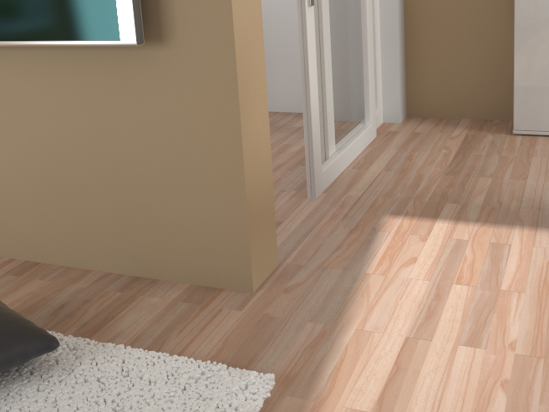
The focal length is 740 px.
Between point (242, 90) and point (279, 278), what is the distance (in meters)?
0.79

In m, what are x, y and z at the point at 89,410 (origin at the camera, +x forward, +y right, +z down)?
(2.19, -0.52, 0.57)

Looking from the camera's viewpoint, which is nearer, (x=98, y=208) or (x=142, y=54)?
(x=142, y=54)

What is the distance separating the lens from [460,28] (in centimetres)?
486

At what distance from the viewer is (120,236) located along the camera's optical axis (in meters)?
3.03

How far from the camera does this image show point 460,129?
4.83 metres

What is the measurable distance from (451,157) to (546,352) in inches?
80.3

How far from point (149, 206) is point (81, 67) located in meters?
0.61

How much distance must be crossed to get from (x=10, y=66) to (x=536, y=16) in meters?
3.03

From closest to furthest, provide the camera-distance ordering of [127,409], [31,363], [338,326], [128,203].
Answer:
[127,409], [31,363], [338,326], [128,203]

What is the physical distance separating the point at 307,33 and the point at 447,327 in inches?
62.6

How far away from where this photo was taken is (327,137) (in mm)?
3924

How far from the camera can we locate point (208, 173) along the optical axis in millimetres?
2756

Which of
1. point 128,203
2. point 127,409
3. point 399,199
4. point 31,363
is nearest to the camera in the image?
point 127,409

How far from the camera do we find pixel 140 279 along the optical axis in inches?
119

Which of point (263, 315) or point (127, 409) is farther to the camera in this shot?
point (263, 315)

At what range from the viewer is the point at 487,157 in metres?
4.23

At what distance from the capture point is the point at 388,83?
499cm

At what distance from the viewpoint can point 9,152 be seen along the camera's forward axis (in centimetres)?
311

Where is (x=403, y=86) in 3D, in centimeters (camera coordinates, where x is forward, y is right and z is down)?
(507, 90, -83)

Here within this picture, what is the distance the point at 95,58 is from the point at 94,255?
2.76 ft

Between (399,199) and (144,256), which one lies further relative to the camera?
(399,199)

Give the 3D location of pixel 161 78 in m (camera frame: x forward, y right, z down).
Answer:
(2.69, -0.42, -0.47)
